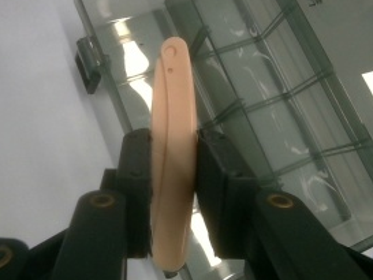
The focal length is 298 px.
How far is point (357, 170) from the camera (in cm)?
18.6
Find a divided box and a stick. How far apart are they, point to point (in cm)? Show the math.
Divided box: pixel (295, 84), depth ≈ 21.1 cm
Stick: pixel (174, 105), depth ≈ 8.6 cm
Offset in the image plane ≈ 10.2 cm
Depth offset = 21.1 - 8.6 = 12.5 cm
Total distance = √(offset in the image plane² + depth offset²) = √(10.2² + 12.5²) = 16.1 cm
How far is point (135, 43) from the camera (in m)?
0.210
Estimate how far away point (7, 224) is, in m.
0.176
